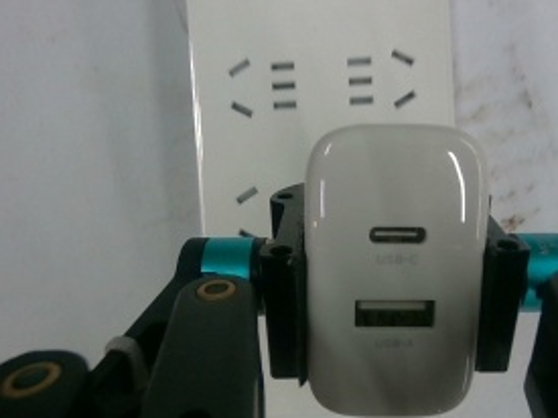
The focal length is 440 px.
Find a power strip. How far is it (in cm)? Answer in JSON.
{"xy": [317, 61], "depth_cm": 14.4}
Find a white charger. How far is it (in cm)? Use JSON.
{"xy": [390, 268], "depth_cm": 8.6}
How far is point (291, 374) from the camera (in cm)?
9.3
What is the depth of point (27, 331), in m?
0.179
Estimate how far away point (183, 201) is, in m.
0.176
